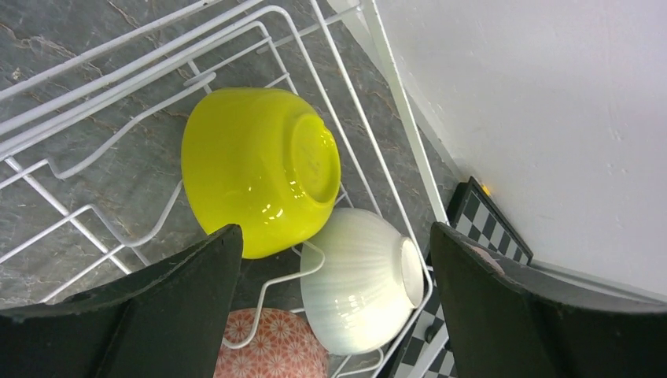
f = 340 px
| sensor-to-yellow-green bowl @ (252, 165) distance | 177 millimetres |
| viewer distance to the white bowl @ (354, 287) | 230 millimetres |
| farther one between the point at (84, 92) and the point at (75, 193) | the point at (75, 193) |
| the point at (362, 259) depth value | 241 millimetres |
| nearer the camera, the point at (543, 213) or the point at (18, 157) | the point at (18, 157) |
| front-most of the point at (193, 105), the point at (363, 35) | the point at (193, 105) |
